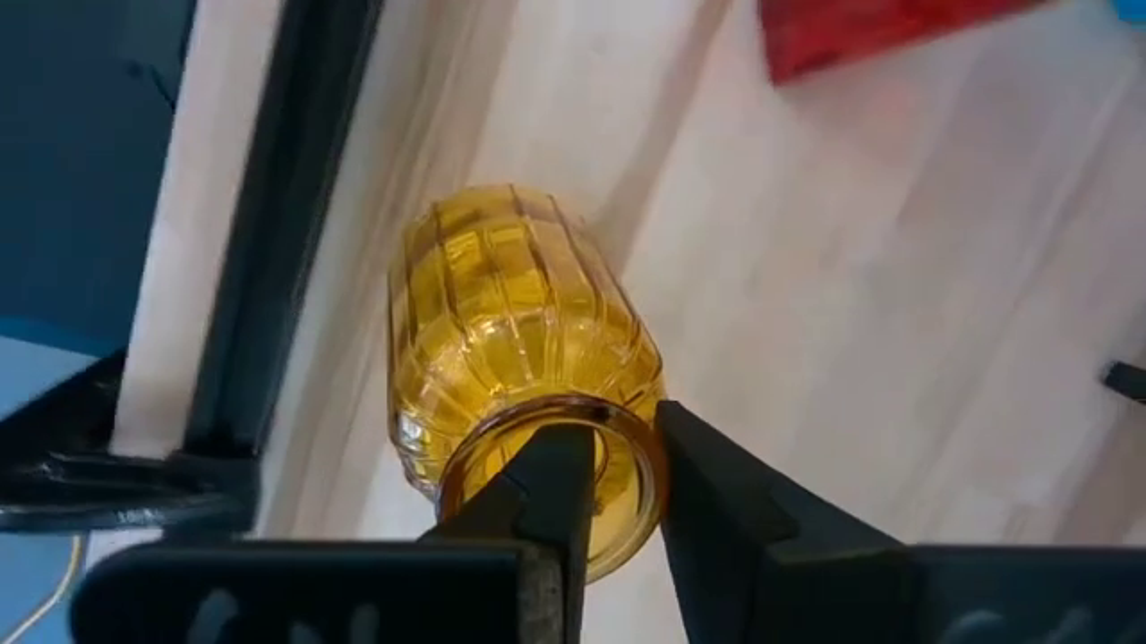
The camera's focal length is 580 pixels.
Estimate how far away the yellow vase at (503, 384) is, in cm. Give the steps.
Real span: about 5.0 cm
Opposite edges: (389, 384), (663, 384)
Span in pixels = 663 - 389 = 274 px
Depth = focal length * real span / span in pixels = 580 * 5.0 / 274 = 10.6 cm
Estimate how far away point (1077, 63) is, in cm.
20.1
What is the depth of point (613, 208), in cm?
19.1
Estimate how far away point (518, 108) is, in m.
0.18
